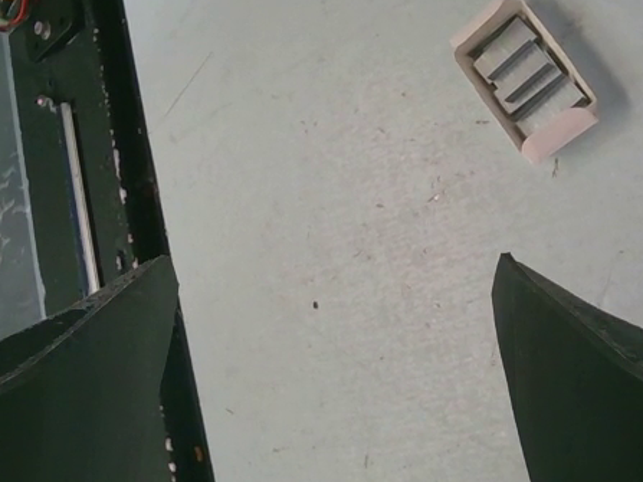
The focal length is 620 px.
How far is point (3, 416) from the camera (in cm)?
7.2
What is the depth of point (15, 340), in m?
0.095
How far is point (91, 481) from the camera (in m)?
0.097
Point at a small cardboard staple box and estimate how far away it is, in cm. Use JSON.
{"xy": [560, 130], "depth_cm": 23.0}
